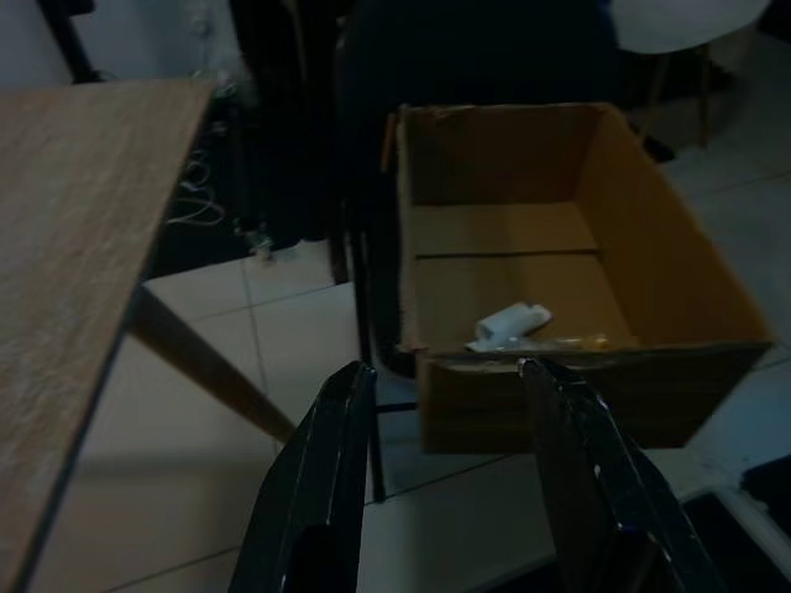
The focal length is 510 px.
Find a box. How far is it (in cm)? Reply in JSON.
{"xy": [534, 204], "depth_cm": 85.1}
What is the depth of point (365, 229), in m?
0.810
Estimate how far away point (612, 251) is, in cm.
72.6
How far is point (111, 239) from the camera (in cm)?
32.7
